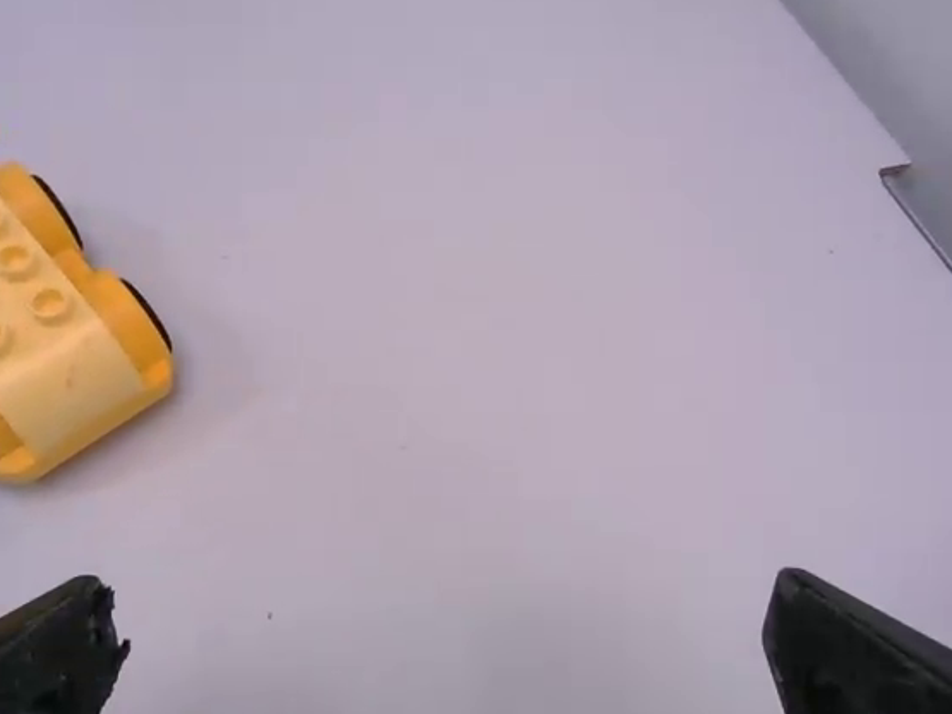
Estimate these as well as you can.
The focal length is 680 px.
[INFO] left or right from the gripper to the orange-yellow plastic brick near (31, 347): left
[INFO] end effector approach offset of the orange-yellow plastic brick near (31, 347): 3 in
